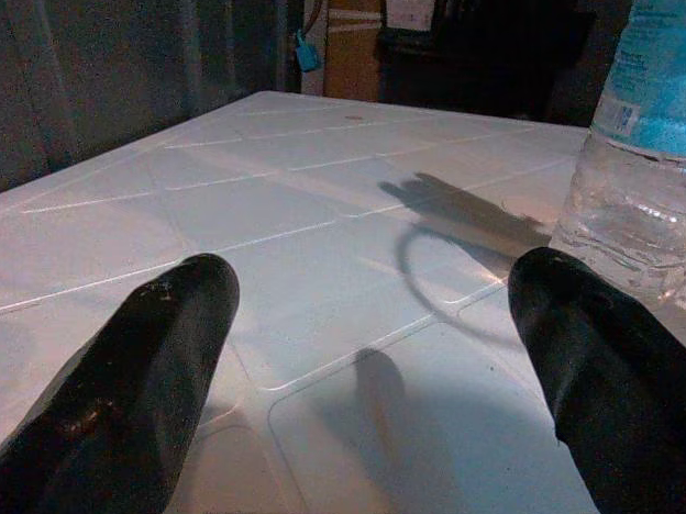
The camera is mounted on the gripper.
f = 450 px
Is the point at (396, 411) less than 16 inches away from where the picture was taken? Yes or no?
yes
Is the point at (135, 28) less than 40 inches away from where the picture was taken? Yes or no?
yes
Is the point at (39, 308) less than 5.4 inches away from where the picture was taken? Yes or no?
no
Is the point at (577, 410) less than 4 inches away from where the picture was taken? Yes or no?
yes
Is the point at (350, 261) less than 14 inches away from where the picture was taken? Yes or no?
yes
